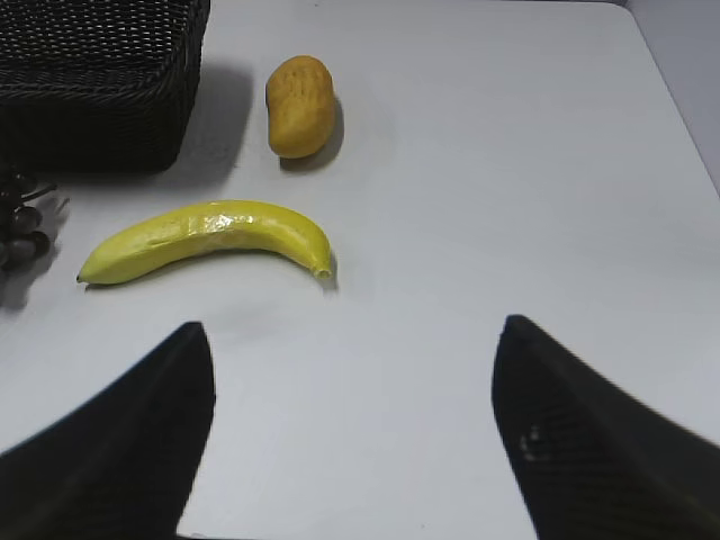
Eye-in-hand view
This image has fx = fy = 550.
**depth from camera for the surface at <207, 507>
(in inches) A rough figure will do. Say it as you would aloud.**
Twelve inches

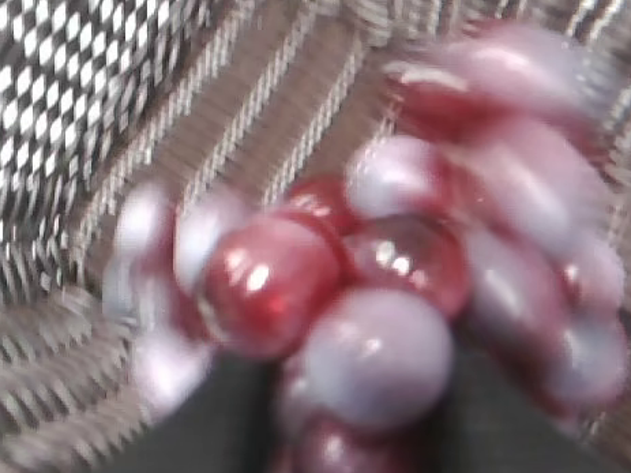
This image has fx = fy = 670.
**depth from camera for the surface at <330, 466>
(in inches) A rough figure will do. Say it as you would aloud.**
Four inches

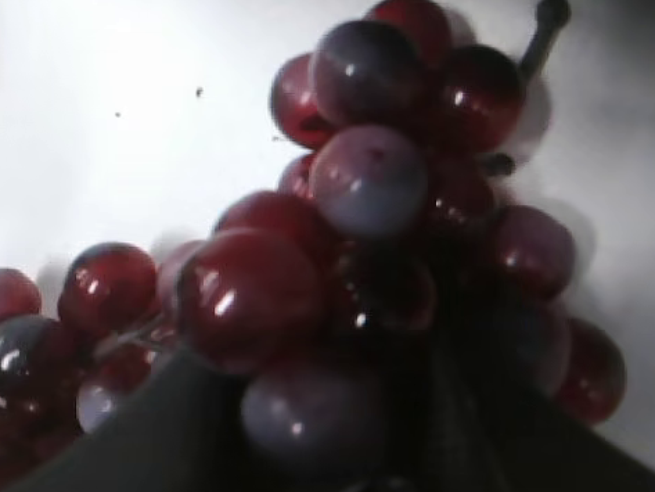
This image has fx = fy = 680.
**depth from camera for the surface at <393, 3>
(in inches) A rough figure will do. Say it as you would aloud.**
Five inches

